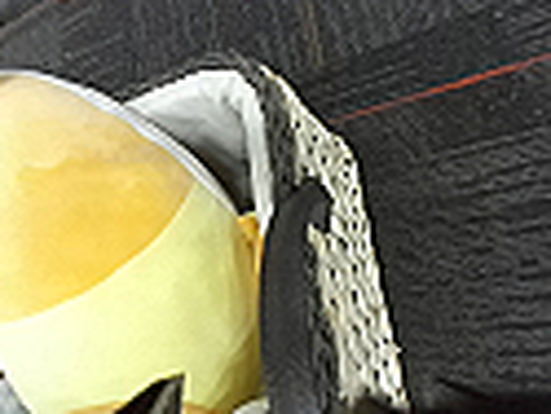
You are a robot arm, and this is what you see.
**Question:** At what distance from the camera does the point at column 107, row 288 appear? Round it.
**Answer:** Approximately 6 in

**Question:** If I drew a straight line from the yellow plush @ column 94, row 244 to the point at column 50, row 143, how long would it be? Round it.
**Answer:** Approximately 2 in

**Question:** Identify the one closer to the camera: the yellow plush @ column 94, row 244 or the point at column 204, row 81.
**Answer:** The yellow plush @ column 94, row 244

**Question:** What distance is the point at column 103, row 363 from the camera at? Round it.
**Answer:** Approximately 6 in

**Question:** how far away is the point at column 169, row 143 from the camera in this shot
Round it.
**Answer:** Approximately 8 in

